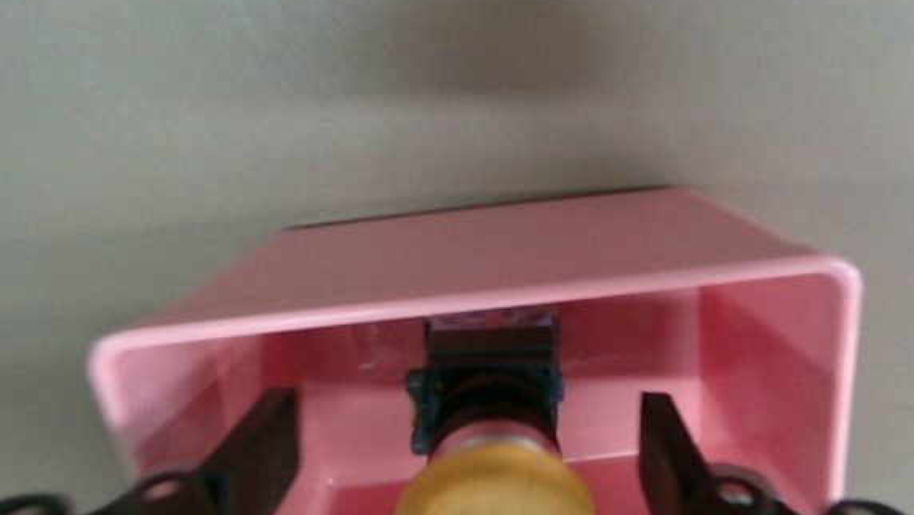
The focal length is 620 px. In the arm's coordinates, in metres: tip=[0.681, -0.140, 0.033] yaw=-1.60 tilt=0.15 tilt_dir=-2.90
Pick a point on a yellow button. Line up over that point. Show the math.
Yellow button: pixel (488, 504)
Spot straight below the gripper: (476, 347)
Offset right in the image ≈ 0.003 m
Offset up in the image ≈ 0.013 m, ignoring height (the point only appears below the landing spot because of the viewpoint)
Image right, in the arm's axes = (cos(yaw), sin(yaw)) = (cos(-1.60), sin(-1.60)) = (-0.029, -1.000)
Image up, in the arm's axes = (-sin(yaw), cos(yaw)) = (1.000, -0.029)
Move = offset right × image right + offset up × image up = 0.003 × (-0.029, -1.000) + 0.013 × (1.000, -0.029) = (0.013, -0.003) m
Goal = tip + move = (0.681, -0.140) + (0.013, -0.003) = (0.694, -0.143) m
Distance to move = √(0.013² + (-0.003)²) = 0.013 m
Already lined up (within 0.02 m)? 0.013 < 0.02, so yes
